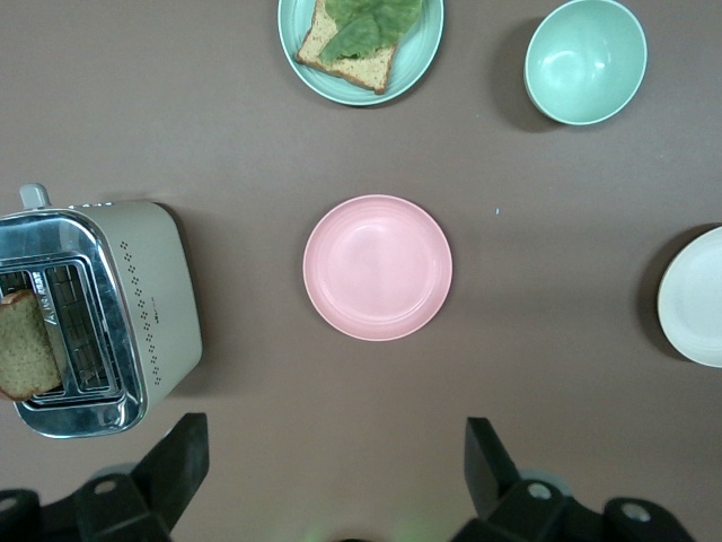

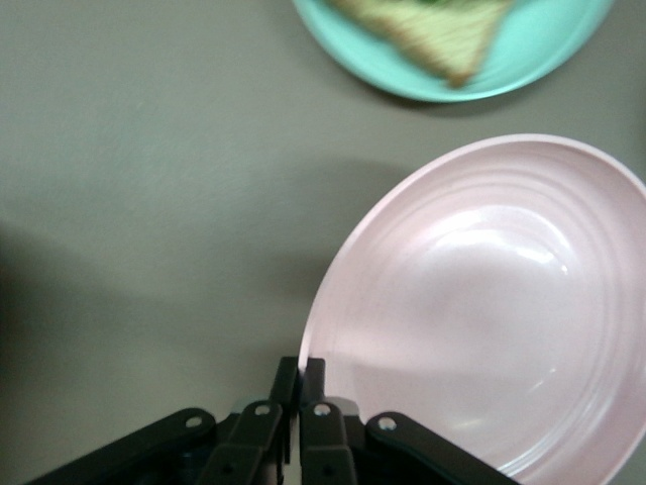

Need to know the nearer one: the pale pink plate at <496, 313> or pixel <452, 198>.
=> pixel <452, 198>
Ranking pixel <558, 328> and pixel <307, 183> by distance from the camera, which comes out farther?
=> pixel <307, 183>
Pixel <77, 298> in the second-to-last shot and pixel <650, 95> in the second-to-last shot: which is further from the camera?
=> pixel <650, 95> in the second-to-last shot
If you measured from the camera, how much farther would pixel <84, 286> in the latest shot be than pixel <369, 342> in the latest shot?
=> about 8.6 cm
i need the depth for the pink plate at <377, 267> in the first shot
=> about 60.4 cm
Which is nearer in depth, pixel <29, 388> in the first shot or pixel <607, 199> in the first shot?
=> pixel <29, 388> in the first shot
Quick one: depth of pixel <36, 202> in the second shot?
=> about 25.6 cm
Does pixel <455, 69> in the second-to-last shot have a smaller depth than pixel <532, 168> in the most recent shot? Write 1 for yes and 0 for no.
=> 0
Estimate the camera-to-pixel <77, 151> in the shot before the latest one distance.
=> about 58.9 cm
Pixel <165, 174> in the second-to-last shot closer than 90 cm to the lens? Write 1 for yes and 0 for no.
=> 1
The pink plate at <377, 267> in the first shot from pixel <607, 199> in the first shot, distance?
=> about 31.7 cm
